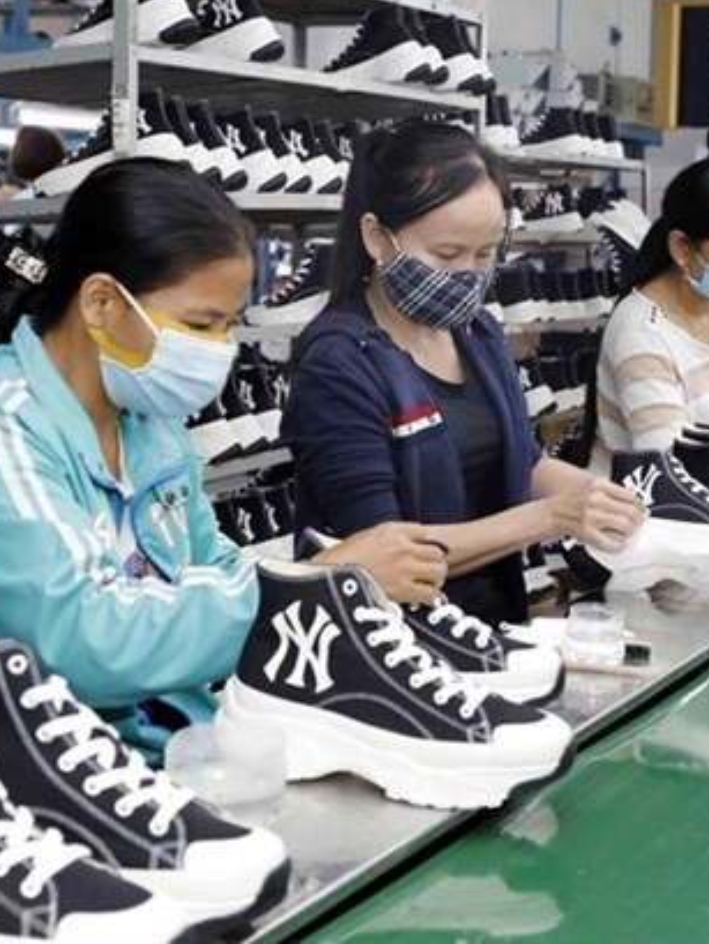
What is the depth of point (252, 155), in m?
4.58
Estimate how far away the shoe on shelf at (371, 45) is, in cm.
514.8
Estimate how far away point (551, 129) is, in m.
6.81
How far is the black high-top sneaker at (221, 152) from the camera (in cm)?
439.8
